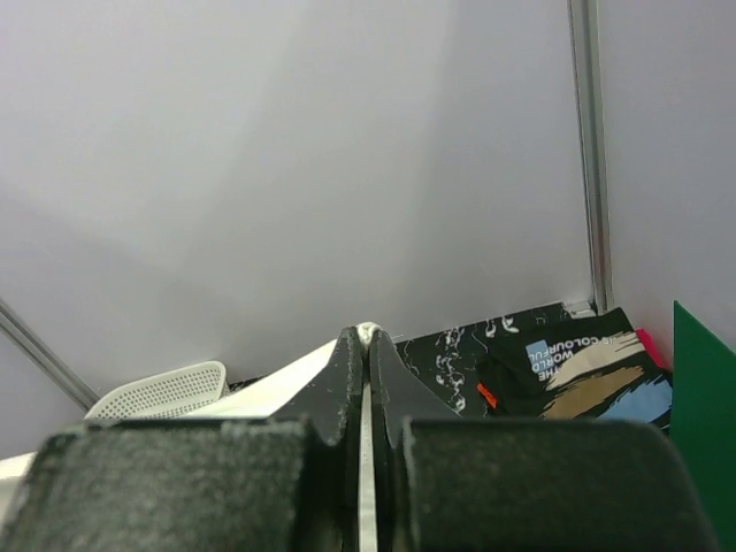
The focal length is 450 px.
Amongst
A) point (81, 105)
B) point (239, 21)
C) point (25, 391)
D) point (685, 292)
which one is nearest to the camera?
point (685, 292)

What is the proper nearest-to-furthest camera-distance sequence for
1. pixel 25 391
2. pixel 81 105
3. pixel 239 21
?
1. pixel 239 21
2. pixel 81 105
3. pixel 25 391

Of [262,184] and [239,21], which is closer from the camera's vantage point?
[239,21]

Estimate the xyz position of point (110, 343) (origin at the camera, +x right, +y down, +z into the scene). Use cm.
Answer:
(-58.6, 14.0, 100.0)

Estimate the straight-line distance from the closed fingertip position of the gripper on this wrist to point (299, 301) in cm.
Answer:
80.1

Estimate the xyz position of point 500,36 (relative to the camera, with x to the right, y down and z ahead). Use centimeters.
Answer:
(19.0, -36.3, 66.3)

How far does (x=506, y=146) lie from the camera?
2.475 feet

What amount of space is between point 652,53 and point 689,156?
13.2 cm

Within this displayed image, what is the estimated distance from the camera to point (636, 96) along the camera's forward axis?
570mm

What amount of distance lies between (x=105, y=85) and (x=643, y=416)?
0.925m

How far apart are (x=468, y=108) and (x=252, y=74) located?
1.126ft

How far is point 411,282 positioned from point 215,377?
501 millimetres

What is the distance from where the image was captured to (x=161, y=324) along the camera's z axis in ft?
3.178

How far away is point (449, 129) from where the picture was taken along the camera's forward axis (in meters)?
0.739

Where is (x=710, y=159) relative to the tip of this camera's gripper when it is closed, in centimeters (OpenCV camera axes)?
(34.4, -14.3, 30.2)

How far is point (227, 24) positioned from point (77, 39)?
0.741 ft

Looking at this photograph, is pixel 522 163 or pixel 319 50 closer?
pixel 319 50

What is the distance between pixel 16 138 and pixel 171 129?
0.864 ft

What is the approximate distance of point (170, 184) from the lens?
2.587 feet

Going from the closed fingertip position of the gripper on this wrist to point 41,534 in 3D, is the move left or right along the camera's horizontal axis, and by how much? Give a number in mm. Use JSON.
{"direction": "left", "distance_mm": 20}

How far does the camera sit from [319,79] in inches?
27.35

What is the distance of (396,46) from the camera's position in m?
0.670

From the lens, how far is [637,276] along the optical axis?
0.715 metres

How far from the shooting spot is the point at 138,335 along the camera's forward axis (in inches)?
38.82

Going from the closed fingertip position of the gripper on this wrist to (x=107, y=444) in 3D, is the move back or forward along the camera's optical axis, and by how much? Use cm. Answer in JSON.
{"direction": "back", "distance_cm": 11.6}

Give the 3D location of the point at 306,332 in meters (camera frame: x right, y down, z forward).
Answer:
(-0.144, 0.113, 0.984)

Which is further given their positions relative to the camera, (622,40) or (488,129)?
(488,129)
